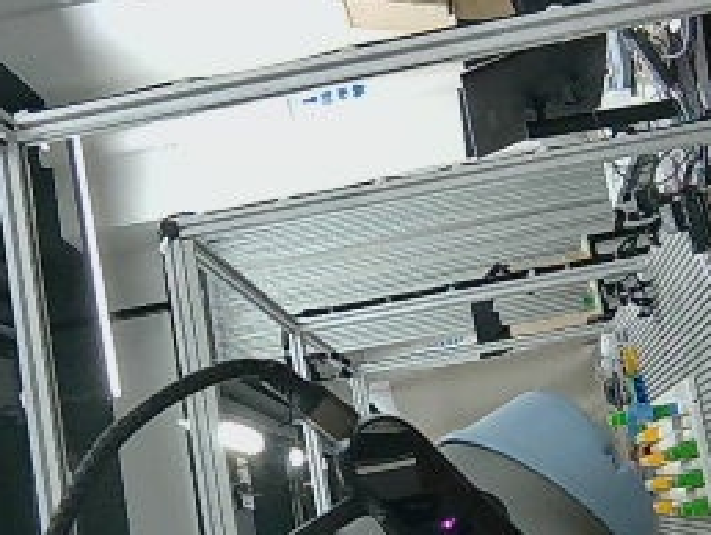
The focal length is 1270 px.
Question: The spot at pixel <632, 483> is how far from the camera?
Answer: 0.50 meters

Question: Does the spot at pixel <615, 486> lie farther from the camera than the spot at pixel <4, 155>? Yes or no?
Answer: no

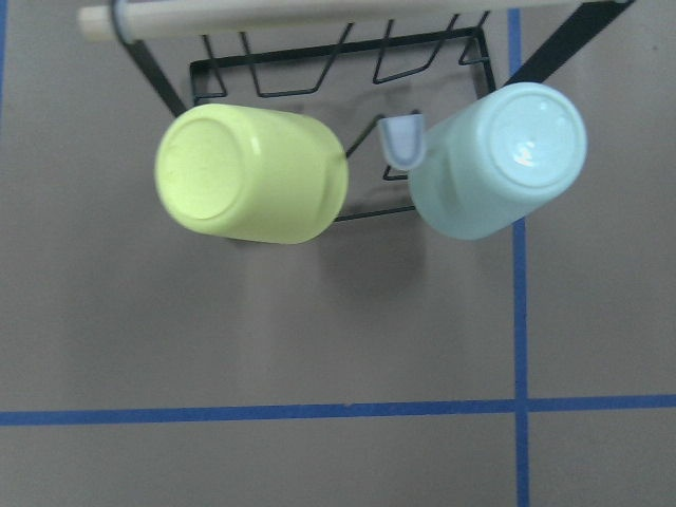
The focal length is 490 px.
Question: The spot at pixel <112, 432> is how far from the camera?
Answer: 0.36 meters

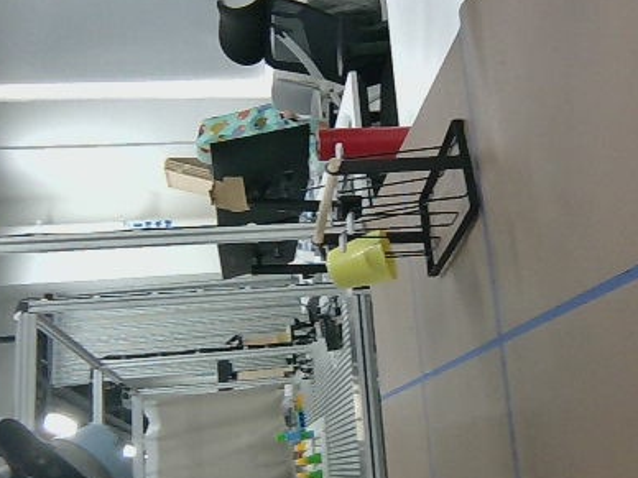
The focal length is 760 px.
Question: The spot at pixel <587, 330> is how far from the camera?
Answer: 0.64 meters

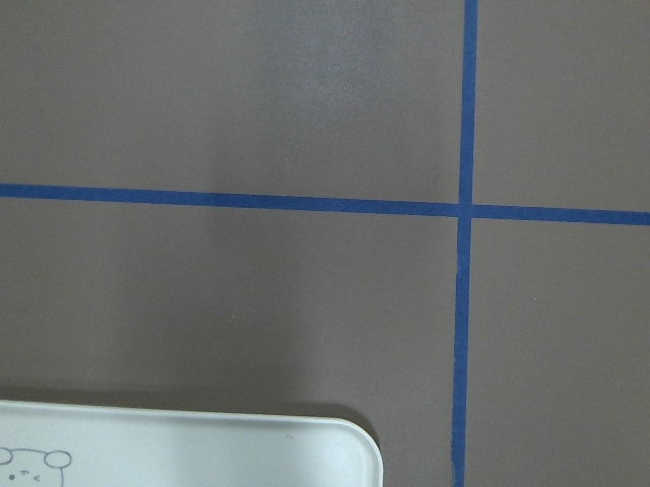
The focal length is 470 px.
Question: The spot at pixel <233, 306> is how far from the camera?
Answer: 0.34 meters

